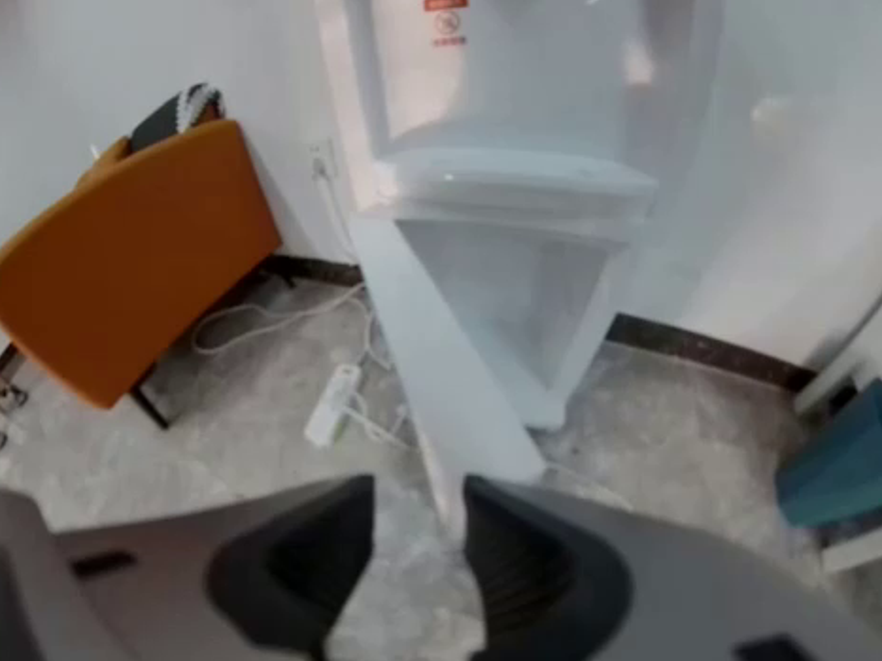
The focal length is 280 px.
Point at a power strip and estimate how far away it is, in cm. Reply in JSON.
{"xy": [323, 425], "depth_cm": 53.9}
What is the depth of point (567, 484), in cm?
43.9
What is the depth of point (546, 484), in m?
0.445
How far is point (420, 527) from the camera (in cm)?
42.1
